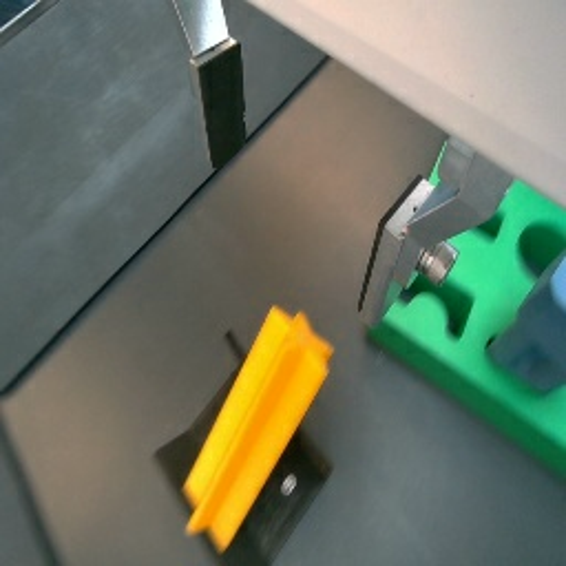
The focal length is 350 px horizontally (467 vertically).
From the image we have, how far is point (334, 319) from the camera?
1.215 ft

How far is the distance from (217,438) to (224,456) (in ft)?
0.038

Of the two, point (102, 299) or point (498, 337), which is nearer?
point (498, 337)

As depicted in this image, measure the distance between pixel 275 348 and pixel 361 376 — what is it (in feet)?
0.448

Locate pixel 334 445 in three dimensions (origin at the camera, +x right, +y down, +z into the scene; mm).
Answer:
(56, 117, 330)

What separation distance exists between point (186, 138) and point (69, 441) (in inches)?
11.26

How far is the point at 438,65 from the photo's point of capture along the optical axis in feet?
0.223

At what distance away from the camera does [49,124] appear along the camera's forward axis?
0.367 m

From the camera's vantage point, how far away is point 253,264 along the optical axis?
401 mm

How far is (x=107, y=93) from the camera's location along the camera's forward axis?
0.385 metres

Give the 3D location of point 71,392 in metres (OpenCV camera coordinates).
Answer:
(-0.223, 0.089, 0.372)

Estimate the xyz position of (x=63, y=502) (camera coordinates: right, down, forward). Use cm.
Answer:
(-21.0, 16.3, 33.6)

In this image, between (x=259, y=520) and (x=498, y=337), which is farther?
(x=259, y=520)

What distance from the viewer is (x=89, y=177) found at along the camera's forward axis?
386 mm

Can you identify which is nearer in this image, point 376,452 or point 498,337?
point 498,337

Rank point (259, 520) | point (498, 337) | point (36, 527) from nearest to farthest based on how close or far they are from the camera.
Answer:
point (498, 337) → point (259, 520) → point (36, 527)

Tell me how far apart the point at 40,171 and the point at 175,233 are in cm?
14.8

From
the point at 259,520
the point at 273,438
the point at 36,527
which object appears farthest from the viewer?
the point at 36,527

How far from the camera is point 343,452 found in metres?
0.327

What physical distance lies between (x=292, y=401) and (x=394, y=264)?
146mm

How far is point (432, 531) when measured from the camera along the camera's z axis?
299mm

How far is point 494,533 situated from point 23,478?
44.8cm

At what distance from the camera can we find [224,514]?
0.905ft
